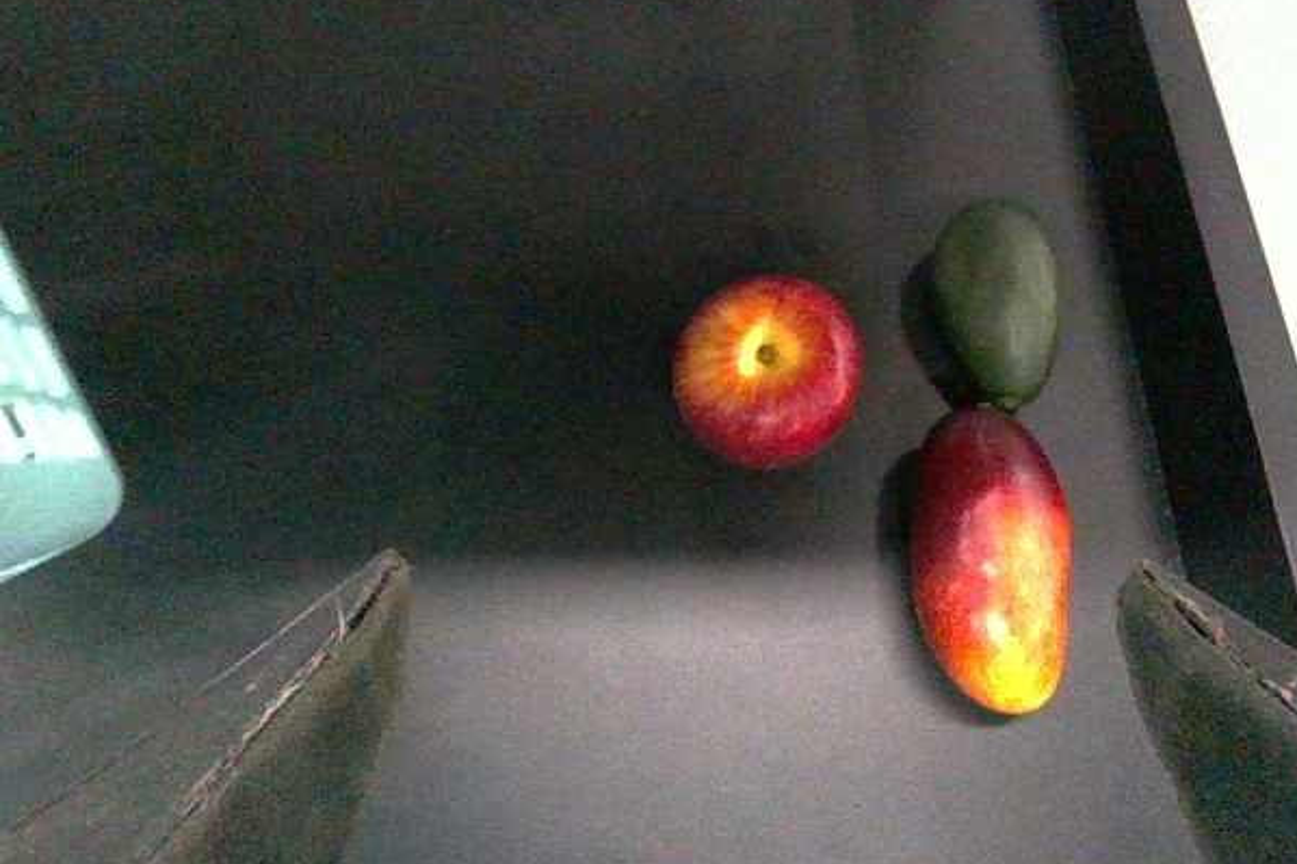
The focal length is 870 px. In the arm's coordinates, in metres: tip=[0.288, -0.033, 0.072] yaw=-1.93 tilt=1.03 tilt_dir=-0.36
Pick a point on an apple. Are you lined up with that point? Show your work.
Apple: at (765, 371)
Going straight down, the gripper lands at: (695, 792)
Error right in the image ≈ 0.025 m
Error up in the image ≈ 0.150 m
Image right, in the arm's axes = (cos(yaw), sin(yaw)) = (cos(-1.93), sin(-1.93)) = (-0.352, -0.936)
Image up, in the arm's axes = (-sin(yaw), cos(yaw)) = (0.936, -0.352)
Move = error right · image right + error up · image up = 0.025 · (-0.352, -0.936) + 0.150 · (0.936, -0.352) = (0.132, -0.076) m
Target = tip + move = (0.288, -0.033) + (0.132, -0.076) = (0.420, -0.109) m
Distance to move = √(0.132² + (-0.076)²) = 0.152 m
Lined up (within 0.02 m)? 0.152 ≥ 0.02, so no
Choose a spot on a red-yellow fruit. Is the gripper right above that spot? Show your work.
Red-yellow fruit: at (988, 559)
Going straight down, the gripper lands at: (695, 792)
Error right in the image ≈ 0.112 m
Error up in the image ≈ 0.080 m
Image right, in the arm's axes = (cos(yaw), sin(yaw)) = (cos(-1.93), sin(-1.93)) = (-0.352, -0.936)
Image up, in the arm's axes = (-sin(yaw), cos(yaw)) = (0.936, -0.352)
Move = error right · image right + error up · image up = 0.112 · (-0.352, -0.936) + 0.080 · (0.936, -0.352) = (0.035, -0.133) m
Target = tip + move = (0.288, -0.033) + (0.035, -0.133) = (0.323, -0.166) m
Distance to move = √(0.035² + (-0.133)²) = 0.138 m
Lined up (within 0.02 m)? 0.138 ≥ 0.02, so no
